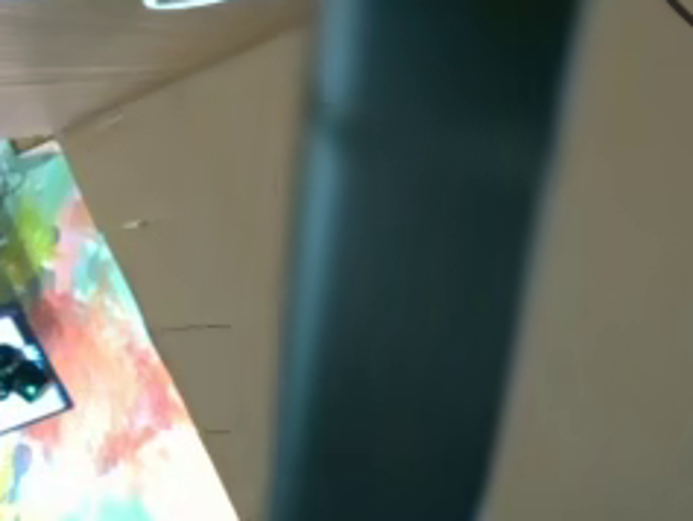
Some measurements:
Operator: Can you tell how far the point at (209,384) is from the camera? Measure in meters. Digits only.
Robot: 0.968
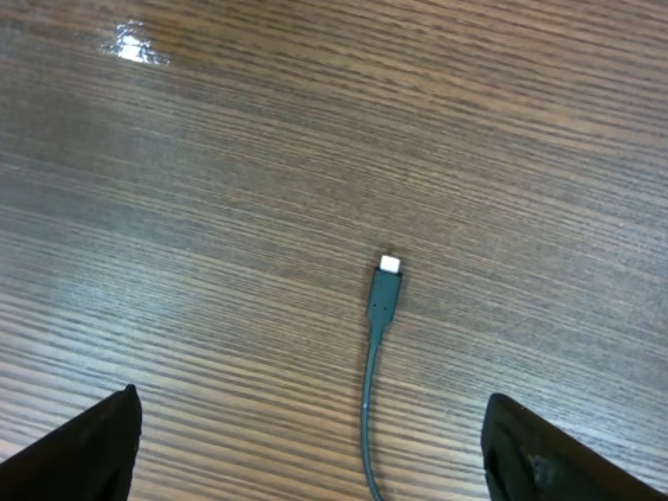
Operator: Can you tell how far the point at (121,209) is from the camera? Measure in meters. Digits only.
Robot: 0.194
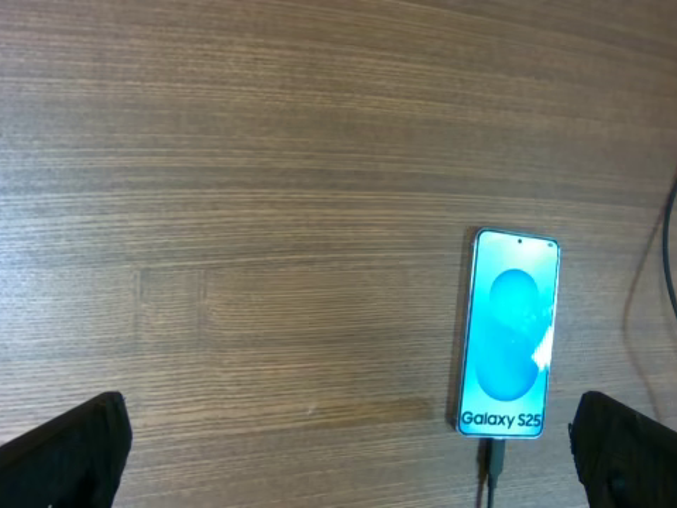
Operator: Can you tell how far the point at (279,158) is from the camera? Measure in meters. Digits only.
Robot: 0.299
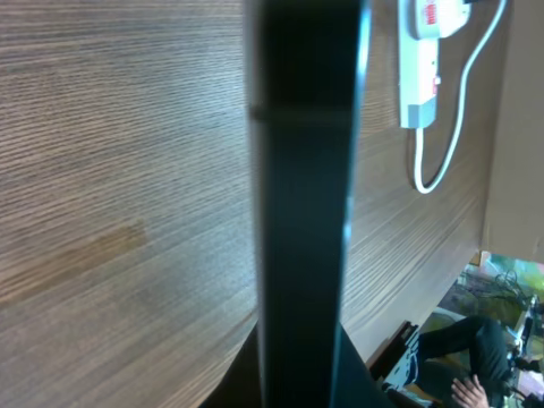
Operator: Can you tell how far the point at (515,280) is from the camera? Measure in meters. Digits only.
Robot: 2.108
